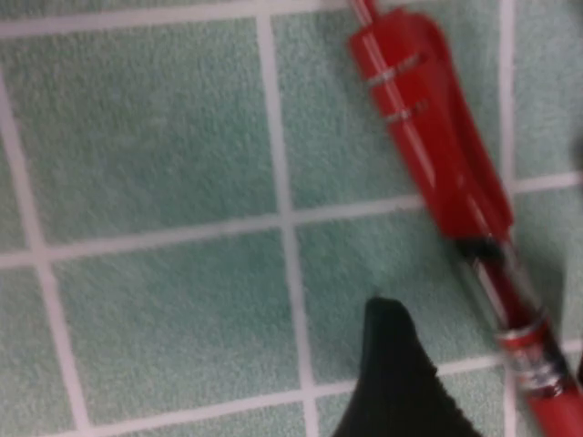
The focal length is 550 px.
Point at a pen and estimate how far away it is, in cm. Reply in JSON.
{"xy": [437, 154], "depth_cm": 9.9}
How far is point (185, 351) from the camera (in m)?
0.12
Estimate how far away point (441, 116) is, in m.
0.10
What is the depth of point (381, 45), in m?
0.10
